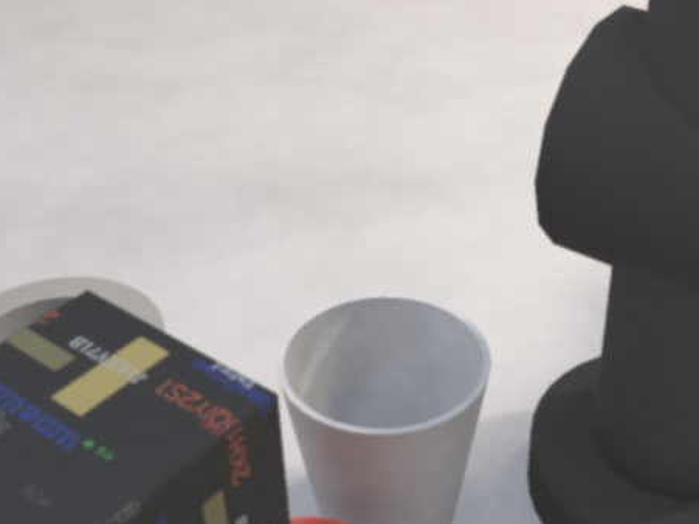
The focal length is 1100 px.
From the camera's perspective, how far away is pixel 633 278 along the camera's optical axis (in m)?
0.419

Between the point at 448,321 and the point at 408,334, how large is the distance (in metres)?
0.024

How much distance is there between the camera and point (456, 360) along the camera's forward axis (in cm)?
48.7

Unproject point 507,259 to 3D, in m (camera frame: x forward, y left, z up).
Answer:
(0.666, -0.096, 0.001)

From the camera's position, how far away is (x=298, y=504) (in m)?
0.514

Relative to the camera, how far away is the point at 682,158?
36.9 cm

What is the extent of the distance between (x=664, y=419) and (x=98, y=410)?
0.263m

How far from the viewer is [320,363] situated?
1.621 feet

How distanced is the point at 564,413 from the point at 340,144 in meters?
0.339

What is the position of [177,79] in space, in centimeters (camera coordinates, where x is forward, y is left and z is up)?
(88.4, 13.8, 14.6)

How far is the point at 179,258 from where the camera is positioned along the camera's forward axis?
0.680 m

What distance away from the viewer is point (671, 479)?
1.494 ft

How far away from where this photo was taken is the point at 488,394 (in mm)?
569

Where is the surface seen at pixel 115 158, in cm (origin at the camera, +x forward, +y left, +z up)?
(78.3, 16.6, 7.3)

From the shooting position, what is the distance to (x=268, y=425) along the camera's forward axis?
0.259 metres
